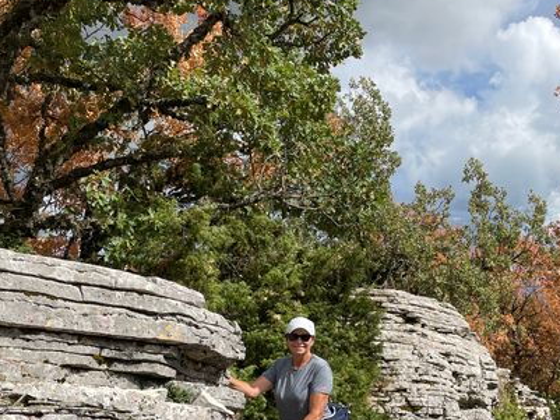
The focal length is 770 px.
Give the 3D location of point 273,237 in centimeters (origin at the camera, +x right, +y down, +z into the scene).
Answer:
(-9, 45, 1198)

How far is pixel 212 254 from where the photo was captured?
34.7 feet

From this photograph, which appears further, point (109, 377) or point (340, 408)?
point (340, 408)

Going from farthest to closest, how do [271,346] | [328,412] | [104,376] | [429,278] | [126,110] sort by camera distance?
[429,278]
[126,110]
[271,346]
[328,412]
[104,376]

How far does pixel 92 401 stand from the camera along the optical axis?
5.78 metres

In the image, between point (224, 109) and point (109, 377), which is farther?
point (224, 109)

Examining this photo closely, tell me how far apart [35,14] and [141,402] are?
6.38 metres

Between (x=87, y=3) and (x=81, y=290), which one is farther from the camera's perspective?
(x=87, y=3)

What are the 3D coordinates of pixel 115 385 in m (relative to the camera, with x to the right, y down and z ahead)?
(-1.33, 1.44, 6.34)

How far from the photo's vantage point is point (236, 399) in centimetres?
718

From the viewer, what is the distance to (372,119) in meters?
22.1

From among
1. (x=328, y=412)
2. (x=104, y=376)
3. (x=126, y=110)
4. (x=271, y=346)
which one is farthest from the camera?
(x=126, y=110)

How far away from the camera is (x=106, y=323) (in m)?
6.47

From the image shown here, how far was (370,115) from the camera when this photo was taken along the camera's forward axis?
22.1 metres

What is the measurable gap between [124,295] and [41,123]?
982 centimetres

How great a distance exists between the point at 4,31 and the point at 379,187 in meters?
6.14

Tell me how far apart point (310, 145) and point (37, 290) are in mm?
6682

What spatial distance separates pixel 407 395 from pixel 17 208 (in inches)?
262

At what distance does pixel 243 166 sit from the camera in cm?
1358

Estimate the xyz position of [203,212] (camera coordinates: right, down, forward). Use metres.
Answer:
(-1.01, 0.06, 10.60)

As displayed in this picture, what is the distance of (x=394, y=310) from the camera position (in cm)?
1309

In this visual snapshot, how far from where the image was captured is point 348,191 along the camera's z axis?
13230mm

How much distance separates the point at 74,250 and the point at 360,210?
472 centimetres
